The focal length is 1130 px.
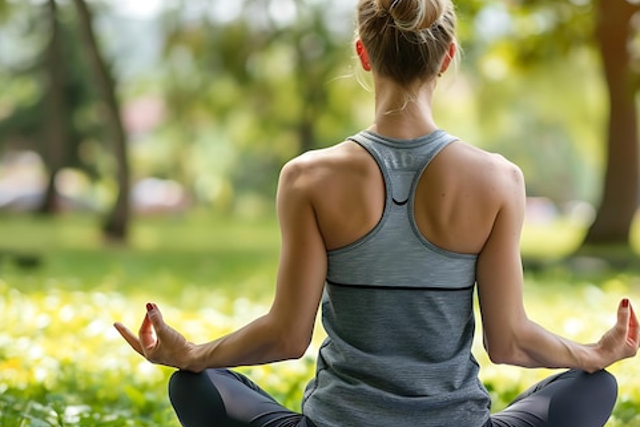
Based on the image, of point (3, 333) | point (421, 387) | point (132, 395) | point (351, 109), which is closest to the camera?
point (421, 387)

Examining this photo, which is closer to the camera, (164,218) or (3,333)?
(3,333)

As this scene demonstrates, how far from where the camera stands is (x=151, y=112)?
197 ft

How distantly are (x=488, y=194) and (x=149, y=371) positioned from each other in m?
3.77

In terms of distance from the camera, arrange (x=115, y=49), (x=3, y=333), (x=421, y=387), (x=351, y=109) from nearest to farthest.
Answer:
1. (x=421, y=387)
2. (x=3, y=333)
3. (x=351, y=109)
4. (x=115, y=49)

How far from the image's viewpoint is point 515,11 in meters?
17.0

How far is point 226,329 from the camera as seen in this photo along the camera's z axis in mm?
7836

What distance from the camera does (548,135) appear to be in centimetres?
5146

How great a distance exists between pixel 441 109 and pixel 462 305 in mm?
34490

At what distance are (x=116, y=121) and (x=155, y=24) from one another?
18129 mm

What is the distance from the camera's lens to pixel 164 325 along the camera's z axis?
2922mm

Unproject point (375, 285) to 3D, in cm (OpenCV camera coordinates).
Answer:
(13, 17, 269)

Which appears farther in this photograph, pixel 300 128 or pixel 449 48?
pixel 300 128

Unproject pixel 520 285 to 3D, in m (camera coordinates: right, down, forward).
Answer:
(0.50, 0.18, 2.81)

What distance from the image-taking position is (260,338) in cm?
283

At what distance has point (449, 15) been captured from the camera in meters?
2.78

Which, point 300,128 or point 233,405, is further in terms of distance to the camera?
point 300,128

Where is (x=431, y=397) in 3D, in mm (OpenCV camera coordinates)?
(267, 438, 2690)

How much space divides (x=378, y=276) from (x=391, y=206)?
0.17m

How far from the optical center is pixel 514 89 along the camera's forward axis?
115ft

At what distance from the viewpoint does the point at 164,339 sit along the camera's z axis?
2943mm

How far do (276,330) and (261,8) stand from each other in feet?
85.8

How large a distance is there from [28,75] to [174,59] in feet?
15.2
